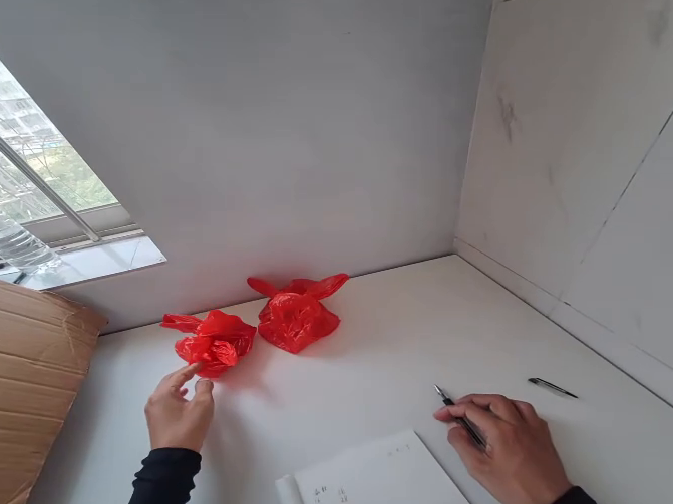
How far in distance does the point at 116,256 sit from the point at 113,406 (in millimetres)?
360

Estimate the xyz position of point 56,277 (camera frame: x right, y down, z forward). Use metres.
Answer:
(-0.510, 0.061, 0.532)

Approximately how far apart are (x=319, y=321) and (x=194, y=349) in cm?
18.2

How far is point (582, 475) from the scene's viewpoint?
0.277 meters

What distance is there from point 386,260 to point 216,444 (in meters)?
0.477

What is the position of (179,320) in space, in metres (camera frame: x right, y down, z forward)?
(-0.268, 0.155, 0.503)

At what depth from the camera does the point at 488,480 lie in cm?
26.2

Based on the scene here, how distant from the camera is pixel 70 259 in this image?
1.898 feet

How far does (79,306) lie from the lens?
0.482 m

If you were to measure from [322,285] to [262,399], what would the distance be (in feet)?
0.775

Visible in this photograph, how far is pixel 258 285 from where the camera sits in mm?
541

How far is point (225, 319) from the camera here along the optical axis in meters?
0.473

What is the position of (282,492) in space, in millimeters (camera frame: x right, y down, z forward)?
(-53, 318, 273)

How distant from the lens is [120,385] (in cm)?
49.2

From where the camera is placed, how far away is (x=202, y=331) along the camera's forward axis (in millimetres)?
447

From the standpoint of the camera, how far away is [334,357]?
0.583 m

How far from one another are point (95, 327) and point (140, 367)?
0.466 feet
